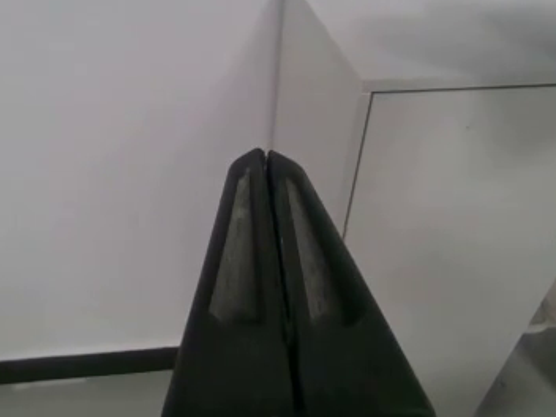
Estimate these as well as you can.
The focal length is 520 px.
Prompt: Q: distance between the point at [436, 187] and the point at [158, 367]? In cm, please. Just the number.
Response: 71.3

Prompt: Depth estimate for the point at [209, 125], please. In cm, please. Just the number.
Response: 63.7

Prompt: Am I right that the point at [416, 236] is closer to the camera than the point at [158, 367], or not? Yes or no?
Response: yes

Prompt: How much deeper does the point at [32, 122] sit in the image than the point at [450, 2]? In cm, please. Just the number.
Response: 11.0

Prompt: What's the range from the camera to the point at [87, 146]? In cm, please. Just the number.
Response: 62.3

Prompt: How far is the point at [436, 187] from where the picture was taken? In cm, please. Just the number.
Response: 43.6

